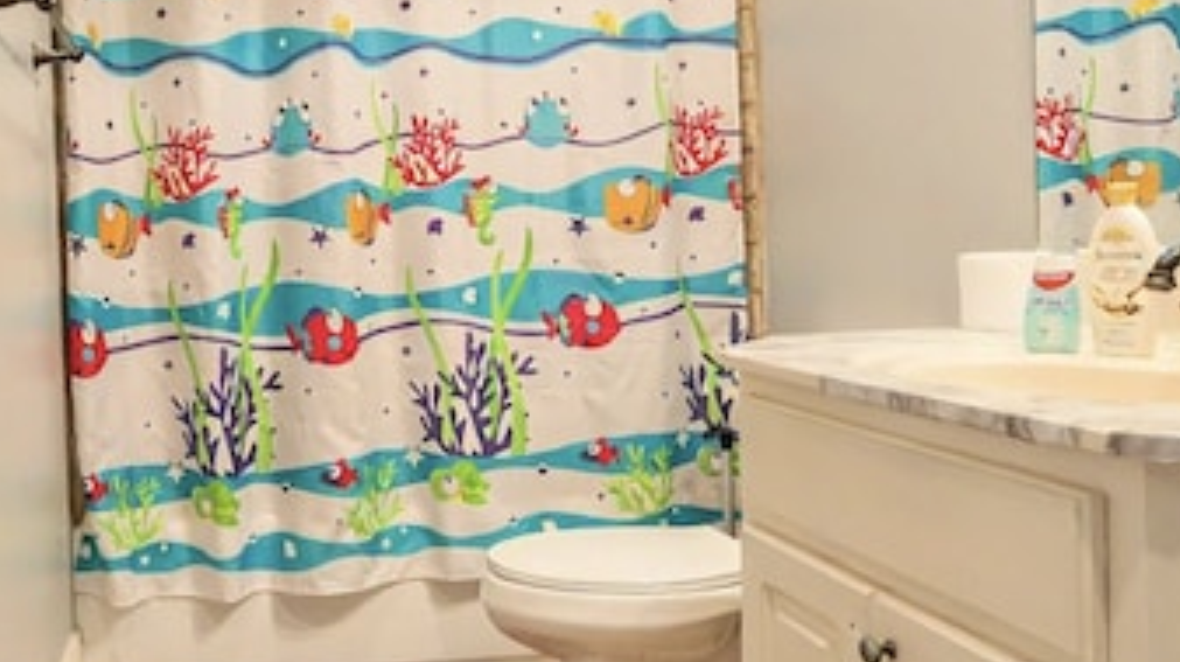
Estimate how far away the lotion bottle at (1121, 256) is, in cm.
211.7
